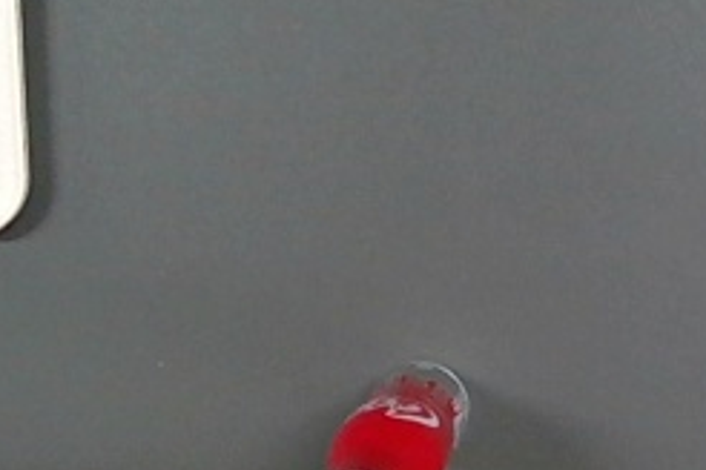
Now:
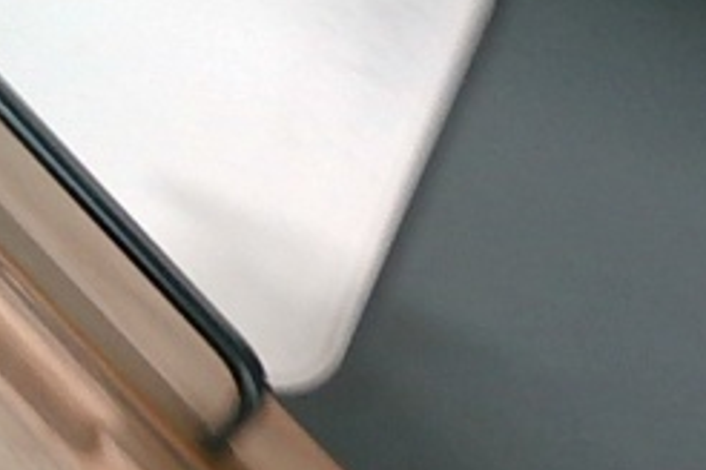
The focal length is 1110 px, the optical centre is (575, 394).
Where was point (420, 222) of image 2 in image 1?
[49, 18]
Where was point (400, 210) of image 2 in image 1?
[26, 14]
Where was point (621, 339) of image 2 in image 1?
[288, 63]
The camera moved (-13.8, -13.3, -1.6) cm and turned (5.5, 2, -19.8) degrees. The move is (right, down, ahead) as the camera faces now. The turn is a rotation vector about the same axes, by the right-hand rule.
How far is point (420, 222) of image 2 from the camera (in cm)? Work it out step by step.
Match in image 1: (49, 18)
Lens distortion: small
Corrected for the turn = (49, 18) rotated by (-5.5, -2, 19.8) degrees = (159, -31)
Parallax in x = 159 − 420 = -261 px
Pixels from centre = 159 − 575 = -416 px
Depth = (focal length × move right − pixels from centre × move ahead) / parallax = (1110 × (-13.8) − (-416) × (-1.6)) / (-261) = (-15318 − 665.6) / (-261) = -15983.6 / (-261) = 61.2 cm
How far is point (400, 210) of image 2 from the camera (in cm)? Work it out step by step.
Match in image 1: (26, 14)
Lens distortion: small
Corrected for the turn = (26, 14) rotated by (-5.5, -2, 19.8) degrees = (139, -42)
Parallax in x = 139 − 400 = -261 px
Pixels from centre = 139 − 575 = -436 px
Depth = (focal length × move right − pixels from centre × move ahead) / parallax = (1110 × (-13.8) − (-436) × (-1.6)) / (-261) = (-15318 − 697.6) / (-261) = -16015.6 / (-261) = 61.4 cm
